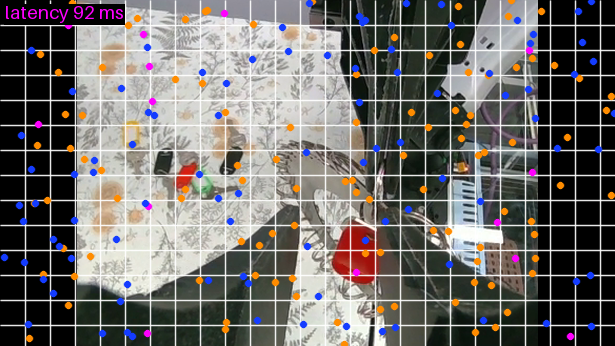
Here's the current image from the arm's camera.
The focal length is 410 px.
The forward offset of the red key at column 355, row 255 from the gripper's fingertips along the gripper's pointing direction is 0.5 centimetres.
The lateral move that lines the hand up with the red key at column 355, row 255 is 0.8 centimetres to the right.
